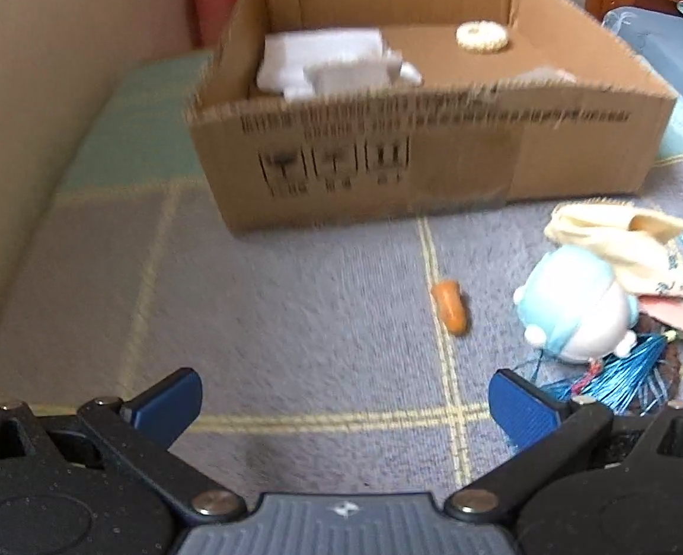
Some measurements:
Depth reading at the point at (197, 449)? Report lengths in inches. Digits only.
6.7
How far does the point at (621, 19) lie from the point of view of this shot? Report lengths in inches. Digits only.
29.4
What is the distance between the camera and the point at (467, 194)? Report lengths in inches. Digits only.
8.8
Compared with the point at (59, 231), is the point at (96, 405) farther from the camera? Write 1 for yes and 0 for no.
0
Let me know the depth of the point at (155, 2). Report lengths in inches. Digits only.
18.8
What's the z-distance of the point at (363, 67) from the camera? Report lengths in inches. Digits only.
10.0
